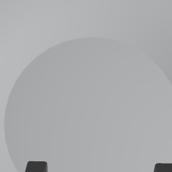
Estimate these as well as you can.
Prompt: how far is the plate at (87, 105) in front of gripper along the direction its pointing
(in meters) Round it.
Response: 0.10

